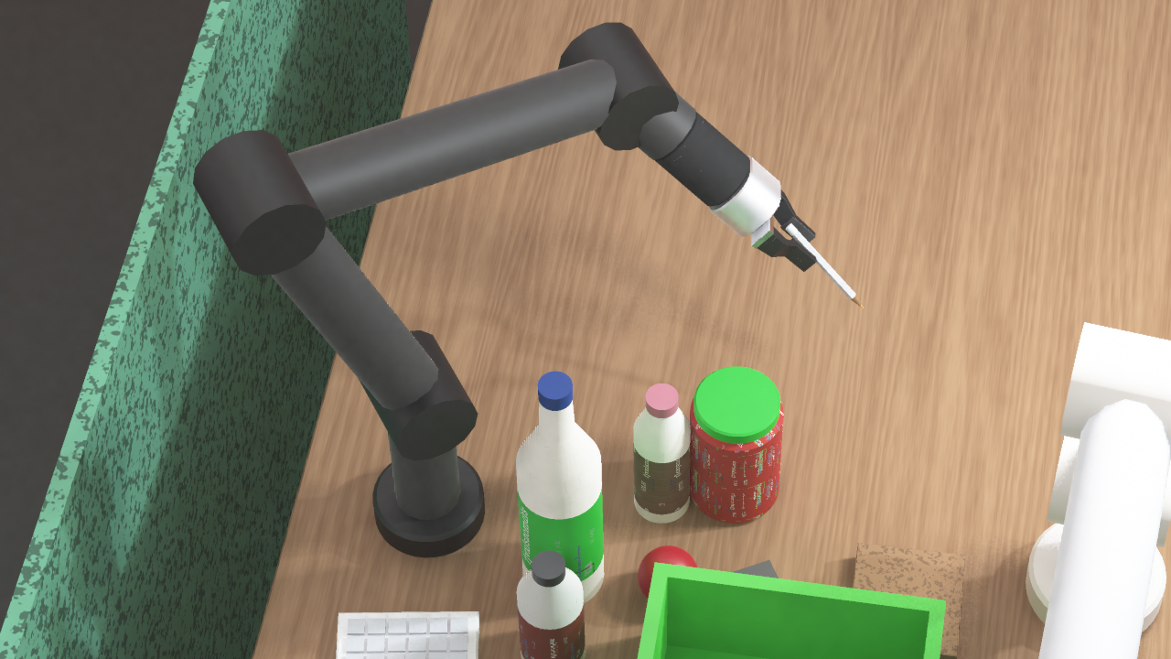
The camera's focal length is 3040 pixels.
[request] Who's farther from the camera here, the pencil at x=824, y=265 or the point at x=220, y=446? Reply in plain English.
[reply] Of the pencil at x=824, y=265 and the point at x=220, y=446, the more distant from the viewpoint is the point at x=220, y=446.
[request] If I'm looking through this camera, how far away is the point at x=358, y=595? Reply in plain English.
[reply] From where the picture was taken, the point at x=358, y=595 is about 284 cm away.
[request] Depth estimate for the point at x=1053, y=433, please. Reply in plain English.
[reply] The point at x=1053, y=433 has a depth from the camera of 294 cm.
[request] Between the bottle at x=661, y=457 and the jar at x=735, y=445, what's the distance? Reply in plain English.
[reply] The actual distance between the bottle at x=661, y=457 and the jar at x=735, y=445 is close to 7 cm.
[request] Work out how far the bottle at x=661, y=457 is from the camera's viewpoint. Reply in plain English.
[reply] The bottle at x=661, y=457 has a depth from the camera of 280 cm.
